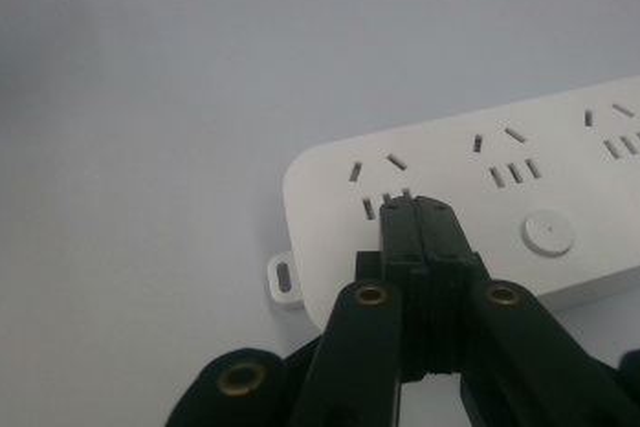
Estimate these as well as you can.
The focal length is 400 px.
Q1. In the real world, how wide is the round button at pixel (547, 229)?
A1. ~14 mm

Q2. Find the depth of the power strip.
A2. ~127 mm

